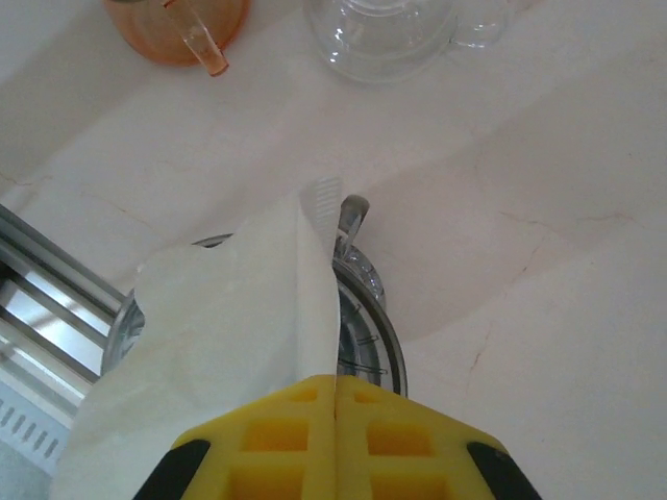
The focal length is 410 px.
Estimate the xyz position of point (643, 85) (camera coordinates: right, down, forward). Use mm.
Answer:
(223, -117, 290)

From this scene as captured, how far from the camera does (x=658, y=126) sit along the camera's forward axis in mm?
290

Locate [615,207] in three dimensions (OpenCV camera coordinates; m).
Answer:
(0.205, -0.031, 0.293)

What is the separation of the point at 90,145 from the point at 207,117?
3.79 inches

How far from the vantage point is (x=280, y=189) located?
308mm

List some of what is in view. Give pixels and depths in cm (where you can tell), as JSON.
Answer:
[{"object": "smoky grey ribbed dripper", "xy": [367, 314], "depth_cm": 13.8}, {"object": "white paper coffee filter", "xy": [224, 345]}]

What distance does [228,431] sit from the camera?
0.216 ft

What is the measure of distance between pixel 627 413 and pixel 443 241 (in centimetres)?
18.3

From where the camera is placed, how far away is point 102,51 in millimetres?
314

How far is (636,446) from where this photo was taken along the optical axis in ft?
0.969

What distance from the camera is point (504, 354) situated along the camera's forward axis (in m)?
0.300

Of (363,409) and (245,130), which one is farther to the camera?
(245,130)

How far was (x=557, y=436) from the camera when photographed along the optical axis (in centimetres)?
29.9

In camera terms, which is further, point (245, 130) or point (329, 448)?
point (245, 130)

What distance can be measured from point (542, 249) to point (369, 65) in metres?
0.185

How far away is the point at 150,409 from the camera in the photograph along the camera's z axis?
126 millimetres

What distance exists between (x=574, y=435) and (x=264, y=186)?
294 millimetres

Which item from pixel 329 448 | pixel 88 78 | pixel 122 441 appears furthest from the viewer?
pixel 88 78
